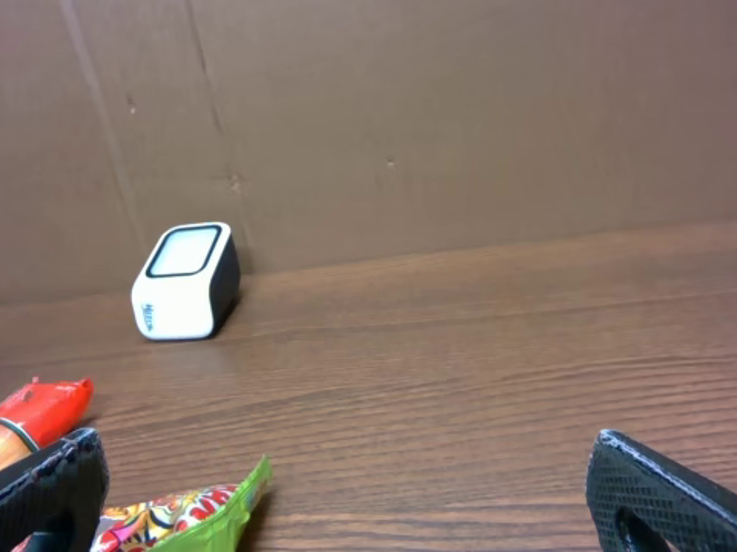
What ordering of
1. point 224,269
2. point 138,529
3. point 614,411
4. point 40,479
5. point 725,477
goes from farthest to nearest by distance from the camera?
point 224,269 > point 614,411 > point 725,477 > point 138,529 > point 40,479

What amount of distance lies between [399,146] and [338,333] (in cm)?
23.9

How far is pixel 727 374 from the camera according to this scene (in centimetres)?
36.5

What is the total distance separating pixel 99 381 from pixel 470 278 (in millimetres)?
396

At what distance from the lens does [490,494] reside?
0.986 feet

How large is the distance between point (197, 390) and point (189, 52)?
1.223 ft

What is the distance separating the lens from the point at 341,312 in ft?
1.726

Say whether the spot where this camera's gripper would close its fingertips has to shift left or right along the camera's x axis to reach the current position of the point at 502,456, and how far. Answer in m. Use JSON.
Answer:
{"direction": "right", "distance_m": 0.091}

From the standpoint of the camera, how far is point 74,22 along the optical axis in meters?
0.534

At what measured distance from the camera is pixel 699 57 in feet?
1.771

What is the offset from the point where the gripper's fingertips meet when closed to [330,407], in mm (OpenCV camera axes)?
(-25, 69, 297)

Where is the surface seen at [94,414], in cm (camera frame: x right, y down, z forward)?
(-23.9, 12.1, 42.1)

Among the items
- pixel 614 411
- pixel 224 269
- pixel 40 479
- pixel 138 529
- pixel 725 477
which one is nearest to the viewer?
pixel 40 479

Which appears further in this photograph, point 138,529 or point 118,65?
point 118,65

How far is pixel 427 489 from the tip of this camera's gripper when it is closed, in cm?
23.9

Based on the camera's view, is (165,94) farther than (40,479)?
Yes

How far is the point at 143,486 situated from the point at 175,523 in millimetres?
115

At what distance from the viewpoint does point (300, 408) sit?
15.52 inches

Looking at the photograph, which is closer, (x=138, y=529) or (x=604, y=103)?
(x=138, y=529)

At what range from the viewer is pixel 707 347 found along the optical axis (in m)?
0.396

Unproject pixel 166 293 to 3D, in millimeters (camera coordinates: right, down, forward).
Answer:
(-206, 18, 497)

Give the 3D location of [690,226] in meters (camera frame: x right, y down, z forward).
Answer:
(0.377, -0.059, 0.600)

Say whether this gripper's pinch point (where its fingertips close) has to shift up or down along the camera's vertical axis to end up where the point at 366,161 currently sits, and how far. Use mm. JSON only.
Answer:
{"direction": "up", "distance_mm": 171}

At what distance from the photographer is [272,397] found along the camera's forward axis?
0.411 m

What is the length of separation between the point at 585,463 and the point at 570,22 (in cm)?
44.5

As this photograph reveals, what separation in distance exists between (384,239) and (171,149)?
11.19 inches

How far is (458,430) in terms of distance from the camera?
0.352m
